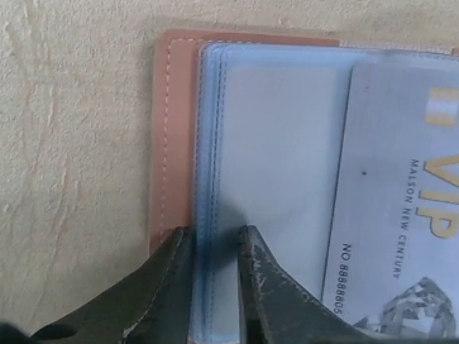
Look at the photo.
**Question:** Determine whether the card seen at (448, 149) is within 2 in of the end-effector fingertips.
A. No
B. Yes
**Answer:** A.

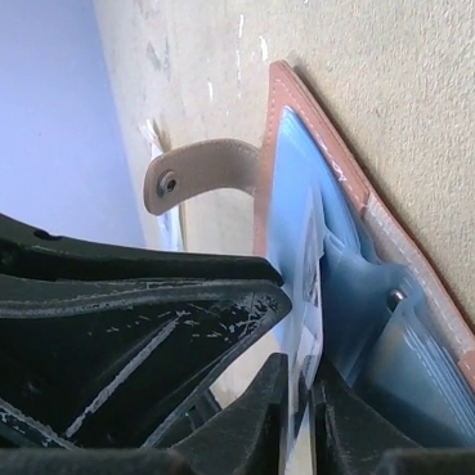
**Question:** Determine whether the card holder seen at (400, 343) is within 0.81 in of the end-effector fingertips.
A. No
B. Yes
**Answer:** A.

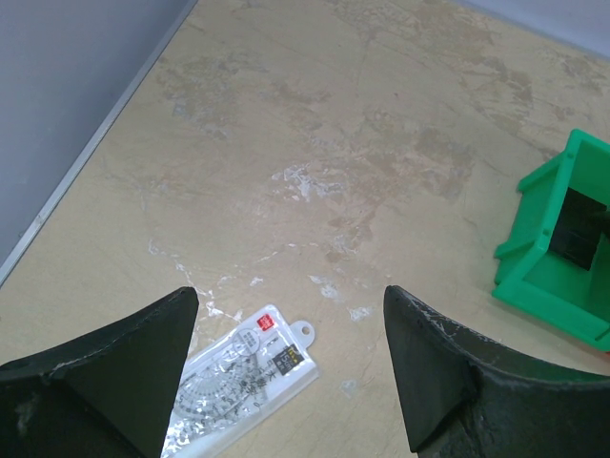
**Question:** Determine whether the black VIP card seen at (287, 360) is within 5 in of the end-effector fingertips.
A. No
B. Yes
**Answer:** A.

